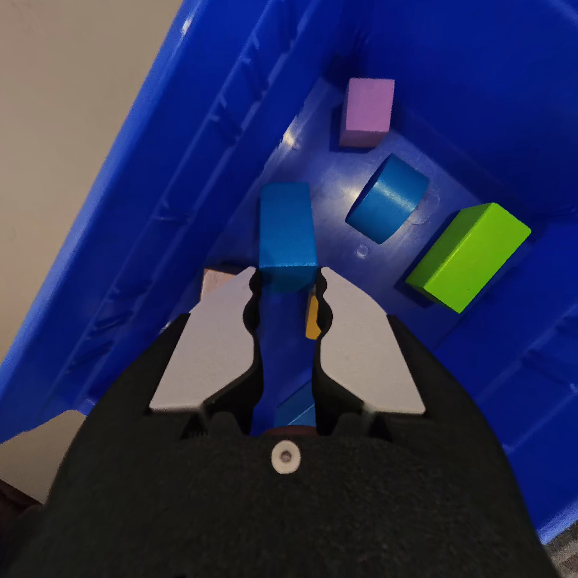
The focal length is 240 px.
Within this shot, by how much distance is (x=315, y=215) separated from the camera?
0.566 ft

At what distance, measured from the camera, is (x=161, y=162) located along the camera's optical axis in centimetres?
8.9

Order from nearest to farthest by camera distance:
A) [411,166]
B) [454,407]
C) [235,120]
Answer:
[454,407], [235,120], [411,166]

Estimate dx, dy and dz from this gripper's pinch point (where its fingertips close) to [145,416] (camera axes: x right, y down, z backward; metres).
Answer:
(-0.035, 0.041, 0.084)

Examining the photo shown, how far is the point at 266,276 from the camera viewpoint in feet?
0.42

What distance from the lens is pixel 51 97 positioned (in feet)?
0.55

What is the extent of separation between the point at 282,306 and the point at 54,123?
0.21 m

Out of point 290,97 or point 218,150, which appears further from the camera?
point 290,97

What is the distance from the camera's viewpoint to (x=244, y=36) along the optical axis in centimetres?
8.5

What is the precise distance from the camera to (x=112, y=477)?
4.9 cm

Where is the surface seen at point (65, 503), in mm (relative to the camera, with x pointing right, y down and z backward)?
(-42, 40, -46)

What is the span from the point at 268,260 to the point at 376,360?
0.235ft

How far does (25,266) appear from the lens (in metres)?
0.20

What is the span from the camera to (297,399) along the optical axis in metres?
0.19

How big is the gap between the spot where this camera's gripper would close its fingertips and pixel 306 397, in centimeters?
10.3

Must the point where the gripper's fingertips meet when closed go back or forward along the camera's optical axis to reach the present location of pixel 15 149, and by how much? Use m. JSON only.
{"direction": "forward", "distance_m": 0.034}

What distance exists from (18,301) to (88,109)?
6.42 inches

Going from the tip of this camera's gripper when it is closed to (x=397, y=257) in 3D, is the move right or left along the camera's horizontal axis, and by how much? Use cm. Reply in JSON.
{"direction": "right", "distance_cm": 7.9}

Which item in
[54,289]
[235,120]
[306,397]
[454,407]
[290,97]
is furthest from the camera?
[306,397]

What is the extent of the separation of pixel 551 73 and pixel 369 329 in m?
0.13

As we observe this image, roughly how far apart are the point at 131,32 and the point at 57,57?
54mm

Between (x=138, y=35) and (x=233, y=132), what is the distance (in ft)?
0.42

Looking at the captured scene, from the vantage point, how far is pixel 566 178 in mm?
128

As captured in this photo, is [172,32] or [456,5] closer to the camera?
[172,32]

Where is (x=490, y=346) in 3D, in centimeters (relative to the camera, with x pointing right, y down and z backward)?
(12.6, 3.6, -15.2)

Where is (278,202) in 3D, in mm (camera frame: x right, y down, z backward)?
(-6, -52, -144)

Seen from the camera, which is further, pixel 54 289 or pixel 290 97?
pixel 290 97
